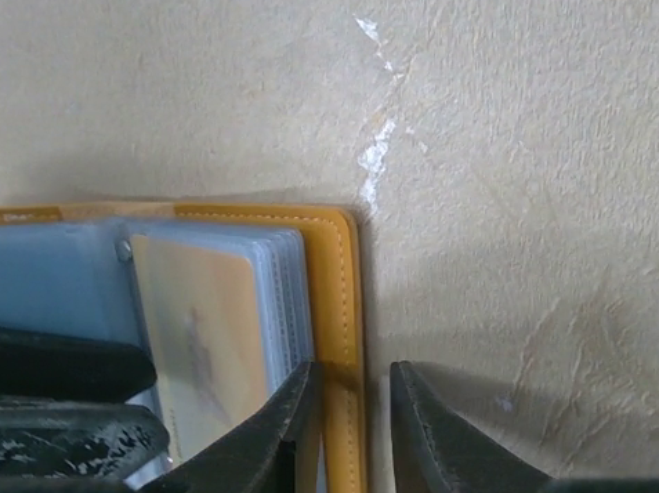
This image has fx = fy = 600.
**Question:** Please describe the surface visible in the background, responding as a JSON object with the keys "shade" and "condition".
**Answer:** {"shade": "greyish beige", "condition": "worn, with whitish marks"}

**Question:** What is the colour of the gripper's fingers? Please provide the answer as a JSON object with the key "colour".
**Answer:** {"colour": "black"}

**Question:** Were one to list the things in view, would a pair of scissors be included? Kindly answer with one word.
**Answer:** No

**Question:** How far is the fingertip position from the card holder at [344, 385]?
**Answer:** I'd put it at 0.6 centimetres.

